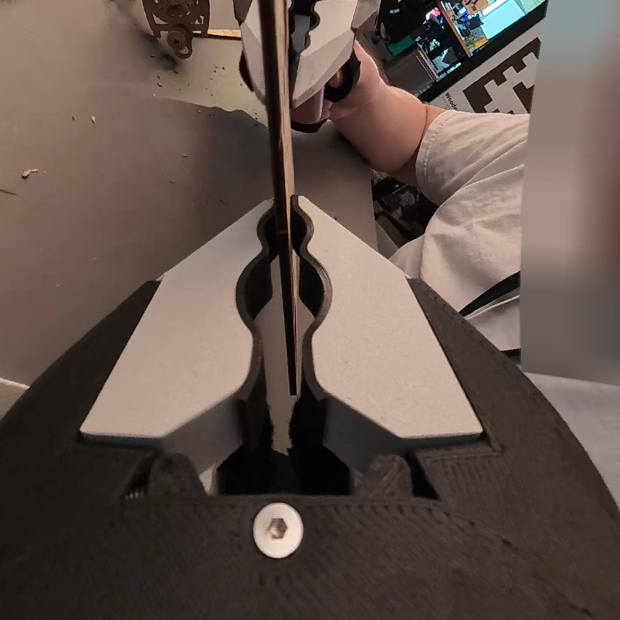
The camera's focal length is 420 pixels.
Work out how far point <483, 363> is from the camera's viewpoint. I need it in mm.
Point <483, 363> sits about 80mm away.
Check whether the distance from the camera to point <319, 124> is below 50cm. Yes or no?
yes
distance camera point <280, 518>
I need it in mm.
It's roughly 57mm from the lens.
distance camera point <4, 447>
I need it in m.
0.066m from the camera.
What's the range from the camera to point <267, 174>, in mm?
308mm, roughly.
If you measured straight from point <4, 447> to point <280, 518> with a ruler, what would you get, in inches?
About 1.7in.
